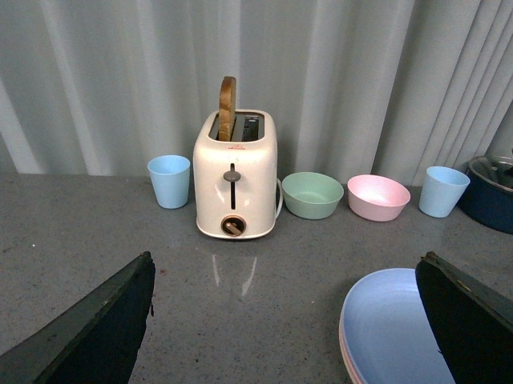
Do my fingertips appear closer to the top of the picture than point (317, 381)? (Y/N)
Y.
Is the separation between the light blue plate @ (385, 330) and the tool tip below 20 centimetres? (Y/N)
N.
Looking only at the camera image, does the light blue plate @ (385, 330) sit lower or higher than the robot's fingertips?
Lower.
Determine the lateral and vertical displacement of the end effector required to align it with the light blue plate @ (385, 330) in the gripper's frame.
15.3 centimetres right, 27.3 centimetres down.
